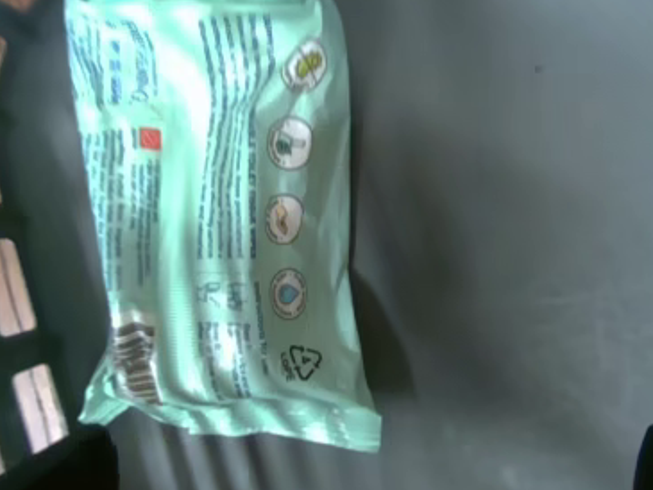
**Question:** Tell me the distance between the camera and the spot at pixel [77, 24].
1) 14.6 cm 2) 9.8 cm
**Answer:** 1)

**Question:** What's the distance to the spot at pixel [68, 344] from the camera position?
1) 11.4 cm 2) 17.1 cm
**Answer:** 2)

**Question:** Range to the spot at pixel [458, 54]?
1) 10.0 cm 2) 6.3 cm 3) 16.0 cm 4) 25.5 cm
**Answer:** 3)

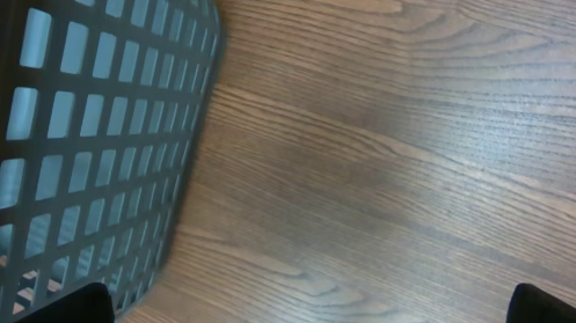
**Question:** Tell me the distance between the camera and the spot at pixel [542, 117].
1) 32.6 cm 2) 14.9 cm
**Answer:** 1)

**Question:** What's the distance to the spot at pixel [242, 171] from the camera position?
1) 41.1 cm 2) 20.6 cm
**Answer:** 1)

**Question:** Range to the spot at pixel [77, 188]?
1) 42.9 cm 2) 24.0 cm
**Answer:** 2)

